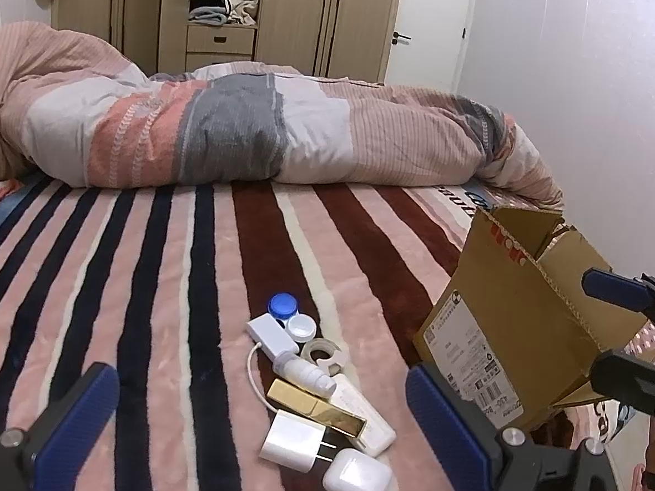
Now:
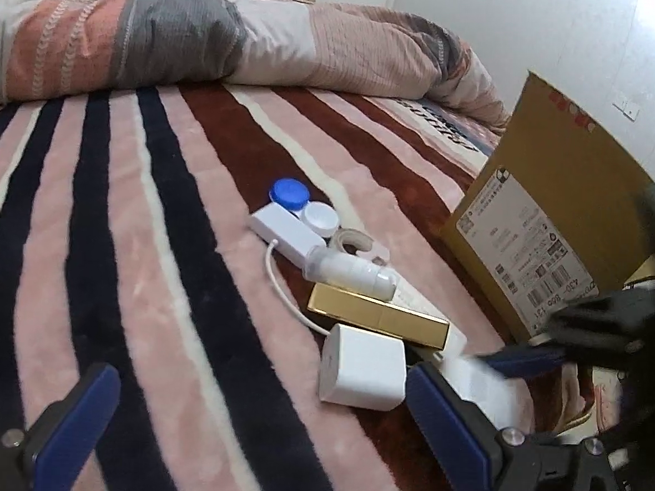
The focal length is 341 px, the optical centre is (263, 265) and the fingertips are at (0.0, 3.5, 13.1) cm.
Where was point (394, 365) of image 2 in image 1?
[311, 444]
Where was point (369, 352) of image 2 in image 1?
[293, 433]
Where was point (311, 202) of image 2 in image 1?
[298, 314]
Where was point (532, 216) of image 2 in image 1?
[474, 336]
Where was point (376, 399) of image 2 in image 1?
[292, 463]
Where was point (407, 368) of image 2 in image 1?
[325, 446]
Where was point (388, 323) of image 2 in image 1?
[318, 414]
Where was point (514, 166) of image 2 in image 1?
[464, 291]
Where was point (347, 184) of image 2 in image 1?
[340, 294]
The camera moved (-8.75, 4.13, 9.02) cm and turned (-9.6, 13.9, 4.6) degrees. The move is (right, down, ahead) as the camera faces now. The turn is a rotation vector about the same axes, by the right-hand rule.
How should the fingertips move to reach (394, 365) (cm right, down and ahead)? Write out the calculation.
Same point in image 1: (311, 444)
Lens distortion: noticeable, but triangulation still works here
With the camera's turn undone = (311, 444) rotated by (9.6, -13.9, -4.6) degrees = (238, 374)
Shift in x = 238 - 394 = -156 px
Pixels from centre = 238 - 263 = -25 px
Depth = (focal length · move right - pixels from centre · move ahead) / shift = (341 · (-8.75) - (-25) · 9.02) / (-156) = (-2983.75 - (-225.5)) / (-156) = -2758.25 / (-156) = 17.7 cm
Right of the camera ≈ 7.4 cm
Down from the camera ≈ 5.6 cm
Offset = (right, down, depth) - fingertips = (7.4, 5.6, 17.7) - (0.0, 3.5, 13.1) = (7.4, 2.1, 4.6) cm
Between the fingers? no
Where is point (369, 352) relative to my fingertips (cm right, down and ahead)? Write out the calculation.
Same point in image 1: (293, 433)
Lens distortion: noticeable, but triangulation still works here
With the camera's turn undone = (293, 433) rotated by (9.6, -13.9, -4.6) degrees = (221, 368)
Shift in x = 221 - 369 = -148 px
Pixels from centre = 221 - 263 = -42 px
Depth = (focal length · move right - pixels from centre · move ahead) / shift = (341 · (-8.75) - (-42) · 9.02) / (-148) = (-2983.75 - (-378.84)) / (-148) = -2604.91 / (-148) = 17.6 cm
Right of the camera ≈ 5.8 cm
Down from the camera ≈ 4.7 cm
Offset = (right, down, depth) - fingertips = (5.8, 4.7, 17.6) - (0.0, 3.5, 13.1) = (5.8, 1.2, 4.5) cm
Between the fingers? no
